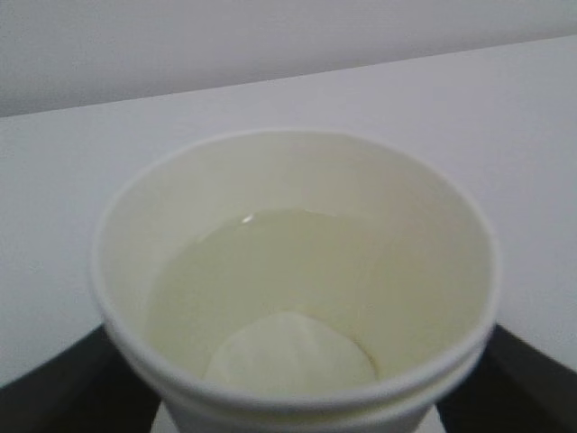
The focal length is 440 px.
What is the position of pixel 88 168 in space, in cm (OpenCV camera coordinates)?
(-11.0, -1.8, 24.6)

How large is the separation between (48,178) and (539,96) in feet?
1.053

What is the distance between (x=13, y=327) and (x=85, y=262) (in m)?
0.035

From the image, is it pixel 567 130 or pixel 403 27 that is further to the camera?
pixel 403 27

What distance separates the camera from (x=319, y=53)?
1.271 feet

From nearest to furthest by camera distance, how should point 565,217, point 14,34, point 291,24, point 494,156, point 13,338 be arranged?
point 13,338 < point 565,217 < point 494,156 < point 14,34 < point 291,24

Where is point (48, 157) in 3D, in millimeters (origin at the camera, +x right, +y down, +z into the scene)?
(-138, -25, 257)

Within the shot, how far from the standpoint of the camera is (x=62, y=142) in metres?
0.271

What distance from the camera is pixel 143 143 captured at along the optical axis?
0.268 meters

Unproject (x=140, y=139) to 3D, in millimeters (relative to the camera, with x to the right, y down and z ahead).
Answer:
(-91, -38, 273)

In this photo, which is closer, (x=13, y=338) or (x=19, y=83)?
(x=13, y=338)

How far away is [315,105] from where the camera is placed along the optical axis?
0.311m

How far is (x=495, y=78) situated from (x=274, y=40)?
0.581 ft

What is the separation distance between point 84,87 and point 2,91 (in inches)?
2.16

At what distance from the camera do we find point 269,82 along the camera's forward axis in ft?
1.136

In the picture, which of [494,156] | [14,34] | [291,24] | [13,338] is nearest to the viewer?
[13,338]

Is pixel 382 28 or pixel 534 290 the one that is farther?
pixel 382 28

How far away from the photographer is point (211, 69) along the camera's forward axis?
36.5 centimetres

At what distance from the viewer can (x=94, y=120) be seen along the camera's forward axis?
29.6cm

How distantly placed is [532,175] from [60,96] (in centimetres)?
32.5

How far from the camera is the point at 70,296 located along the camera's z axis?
0.558 ft

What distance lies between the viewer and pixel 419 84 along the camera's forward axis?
0.339 m

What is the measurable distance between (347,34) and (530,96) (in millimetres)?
155
